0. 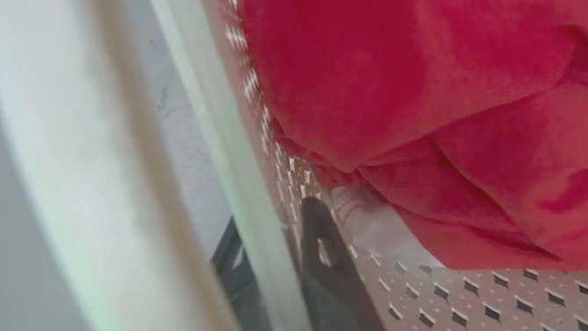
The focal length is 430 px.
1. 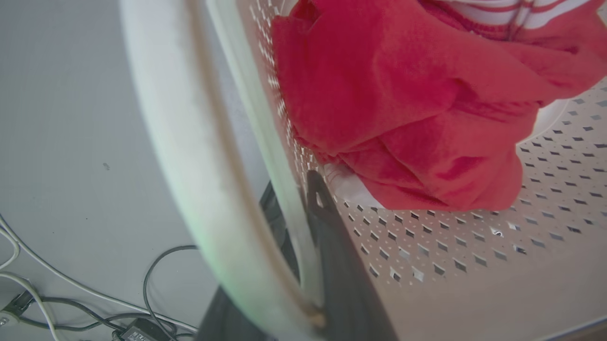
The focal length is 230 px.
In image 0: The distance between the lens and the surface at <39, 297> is 38.5 cm.
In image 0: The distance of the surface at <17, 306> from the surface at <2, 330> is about 3.1 cm.
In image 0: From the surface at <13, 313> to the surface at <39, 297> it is 3.3 cm.
